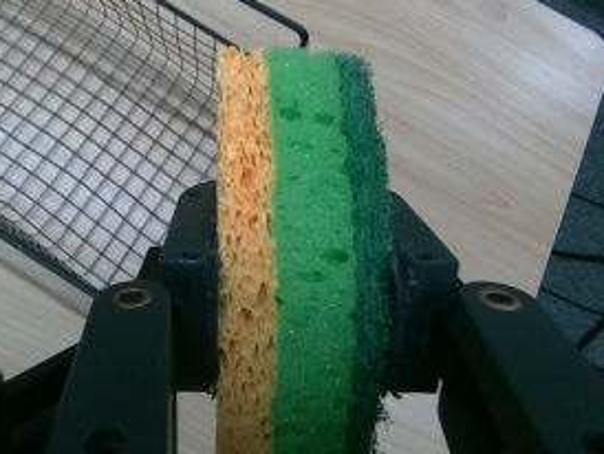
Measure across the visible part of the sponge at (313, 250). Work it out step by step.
Actual size ~ 2.7 cm
Edges: (221, 250), (389, 250)
Size in the image = 389 - 221 = 168 px
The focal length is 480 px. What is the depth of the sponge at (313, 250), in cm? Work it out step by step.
Depth = focal length * actual size / size in the image = 480 * 2.7 / 168 = 7.7 cm
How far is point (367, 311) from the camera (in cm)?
7.4
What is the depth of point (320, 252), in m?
0.075
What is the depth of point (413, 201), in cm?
32.0
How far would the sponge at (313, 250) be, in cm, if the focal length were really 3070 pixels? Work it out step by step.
Depth = focal length * actual size / size in the image = 3070 * 2.7 / 168 = 49.3 cm
